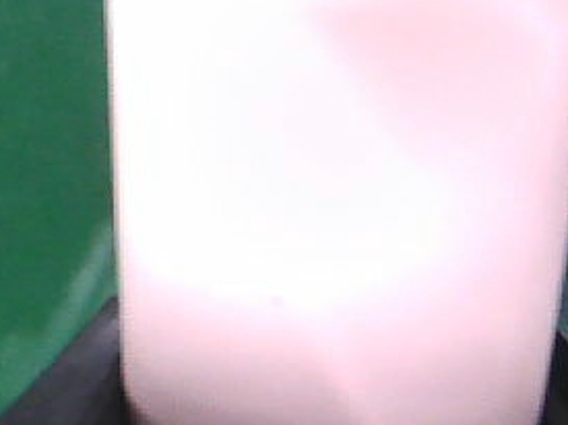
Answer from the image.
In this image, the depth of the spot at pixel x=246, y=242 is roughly 8.6 cm.
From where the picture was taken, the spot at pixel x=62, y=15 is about 13.8 cm away.
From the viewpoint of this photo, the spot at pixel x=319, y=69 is 7.9 cm away.
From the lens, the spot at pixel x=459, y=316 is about 8.9 cm away.
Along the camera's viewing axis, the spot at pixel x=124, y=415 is 10.8 cm out.
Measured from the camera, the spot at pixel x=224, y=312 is 9.0 cm away.
